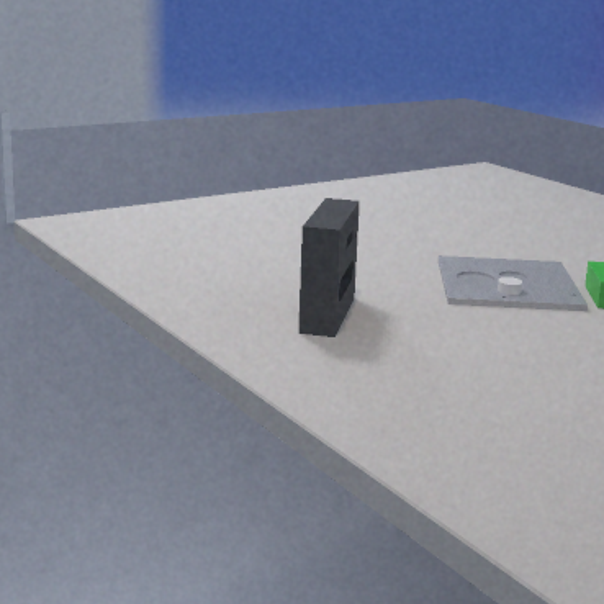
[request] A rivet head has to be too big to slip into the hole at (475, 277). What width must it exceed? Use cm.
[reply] 4.7
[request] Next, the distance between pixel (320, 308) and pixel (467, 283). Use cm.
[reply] 23.9
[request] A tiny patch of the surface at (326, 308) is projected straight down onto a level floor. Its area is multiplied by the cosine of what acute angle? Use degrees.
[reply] 90
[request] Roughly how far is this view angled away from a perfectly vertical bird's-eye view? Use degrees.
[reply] 70
